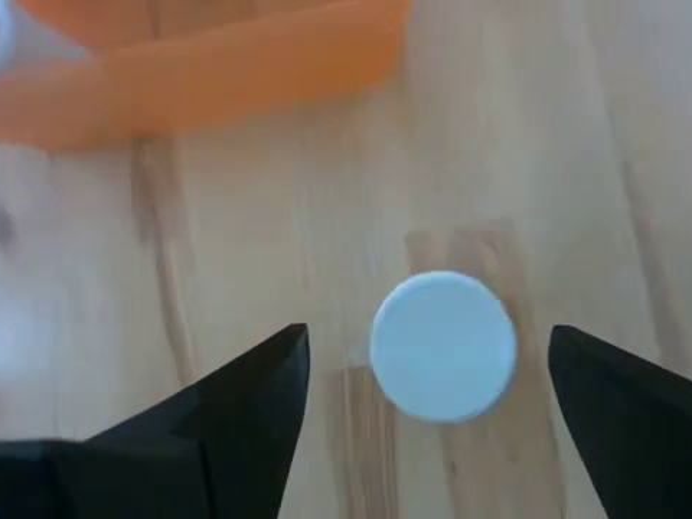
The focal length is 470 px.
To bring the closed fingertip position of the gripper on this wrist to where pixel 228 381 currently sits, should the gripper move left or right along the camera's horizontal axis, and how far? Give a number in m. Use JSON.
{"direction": "left", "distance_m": 0.039}

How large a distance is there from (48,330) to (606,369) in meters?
0.220

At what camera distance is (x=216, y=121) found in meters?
0.207

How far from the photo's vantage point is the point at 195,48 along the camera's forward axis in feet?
0.518

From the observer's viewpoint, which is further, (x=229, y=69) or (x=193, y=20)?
(x=193, y=20)

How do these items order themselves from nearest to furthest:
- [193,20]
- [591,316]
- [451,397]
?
[451,397] < [591,316] < [193,20]

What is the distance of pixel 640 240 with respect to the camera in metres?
0.171

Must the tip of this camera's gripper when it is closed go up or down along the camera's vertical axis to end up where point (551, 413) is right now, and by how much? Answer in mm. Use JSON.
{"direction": "down", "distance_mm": 39}

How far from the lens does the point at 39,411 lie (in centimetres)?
21.1

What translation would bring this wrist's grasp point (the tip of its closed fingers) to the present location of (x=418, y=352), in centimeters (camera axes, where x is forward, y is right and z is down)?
(0.4, -0.2, 0.2)

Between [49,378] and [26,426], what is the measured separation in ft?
0.076

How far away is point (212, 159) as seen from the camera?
20.6 cm

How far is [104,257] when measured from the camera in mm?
211

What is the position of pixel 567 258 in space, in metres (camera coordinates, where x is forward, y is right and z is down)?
(0.175, 0.087, 0.000)

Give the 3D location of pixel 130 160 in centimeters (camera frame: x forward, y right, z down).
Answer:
(21.2, -9.3, -4.3)

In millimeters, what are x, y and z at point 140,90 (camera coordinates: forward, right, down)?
(178, -75, -62)

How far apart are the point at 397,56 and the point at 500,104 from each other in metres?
0.046

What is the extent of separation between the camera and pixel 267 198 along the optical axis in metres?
0.200

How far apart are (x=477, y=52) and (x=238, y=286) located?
13.9cm

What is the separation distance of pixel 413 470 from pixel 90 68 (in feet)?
0.604

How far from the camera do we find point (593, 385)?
0.270 feet

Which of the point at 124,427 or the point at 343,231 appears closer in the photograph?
the point at 124,427

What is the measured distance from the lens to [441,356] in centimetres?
11.1

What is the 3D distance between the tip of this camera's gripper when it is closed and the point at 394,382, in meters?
0.014

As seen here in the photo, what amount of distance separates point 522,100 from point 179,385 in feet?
0.604

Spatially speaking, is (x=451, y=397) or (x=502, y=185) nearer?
(x=451, y=397)

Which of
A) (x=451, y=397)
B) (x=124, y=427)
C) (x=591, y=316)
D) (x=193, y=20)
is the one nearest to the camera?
(x=124, y=427)
